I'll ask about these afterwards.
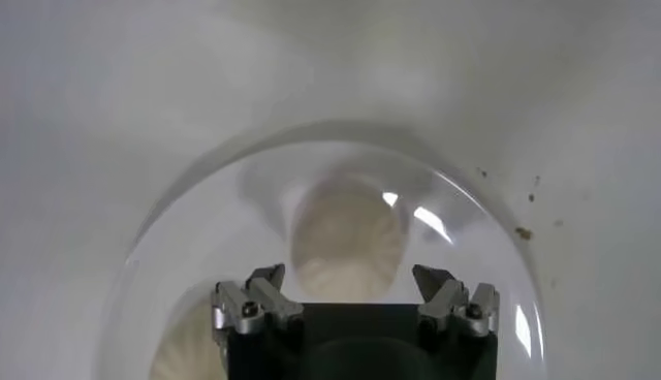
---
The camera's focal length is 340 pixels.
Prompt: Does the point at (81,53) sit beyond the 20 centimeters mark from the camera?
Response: yes

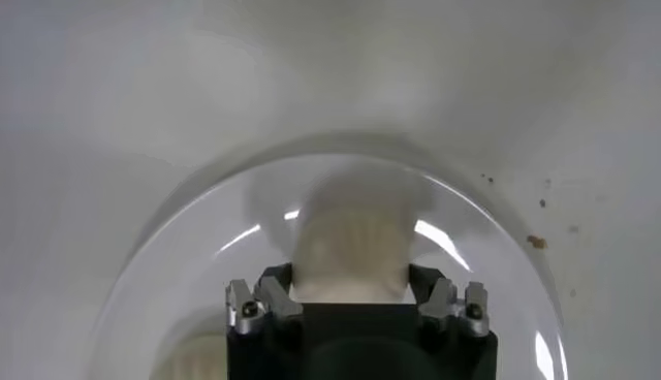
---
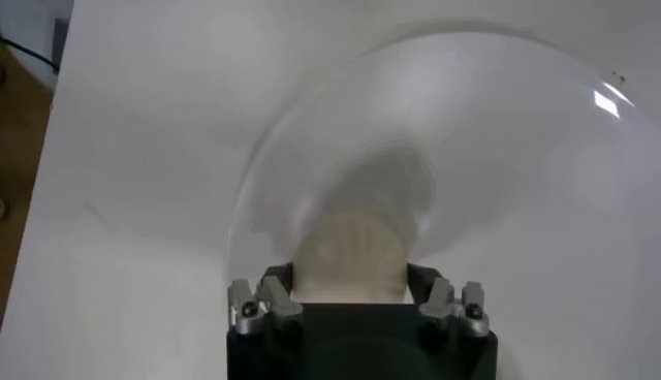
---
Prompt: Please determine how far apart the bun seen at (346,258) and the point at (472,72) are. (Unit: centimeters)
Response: 15.3 centimeters

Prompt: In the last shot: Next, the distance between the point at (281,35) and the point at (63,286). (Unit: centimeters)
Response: 24.4 centimeters

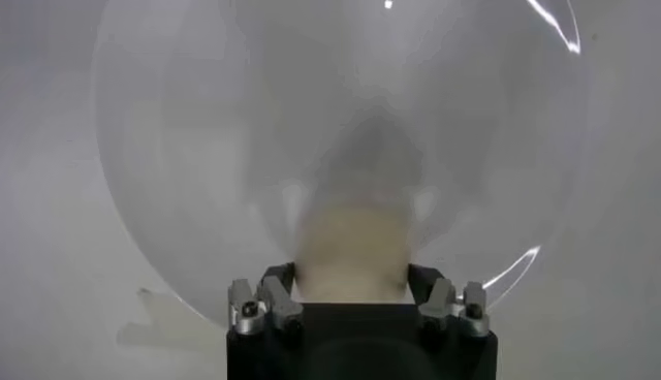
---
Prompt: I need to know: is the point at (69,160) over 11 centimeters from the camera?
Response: yes

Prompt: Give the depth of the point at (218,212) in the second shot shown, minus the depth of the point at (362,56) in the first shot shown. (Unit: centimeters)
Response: -3.9 centimeters

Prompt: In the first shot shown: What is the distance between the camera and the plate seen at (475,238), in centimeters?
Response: 26.0 centimeters

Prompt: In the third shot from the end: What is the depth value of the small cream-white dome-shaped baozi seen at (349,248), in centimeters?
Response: 23.2 centimeters

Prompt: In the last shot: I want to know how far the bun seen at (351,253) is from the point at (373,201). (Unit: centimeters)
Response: 4.2 centimeters

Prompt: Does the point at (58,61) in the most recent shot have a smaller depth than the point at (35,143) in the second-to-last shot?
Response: yes

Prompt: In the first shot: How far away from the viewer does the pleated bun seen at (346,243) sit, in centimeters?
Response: 25.8 centimeters

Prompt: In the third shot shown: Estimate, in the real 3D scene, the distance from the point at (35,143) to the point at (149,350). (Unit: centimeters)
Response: 110.0 centimeters

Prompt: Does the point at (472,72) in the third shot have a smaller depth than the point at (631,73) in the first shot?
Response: yes

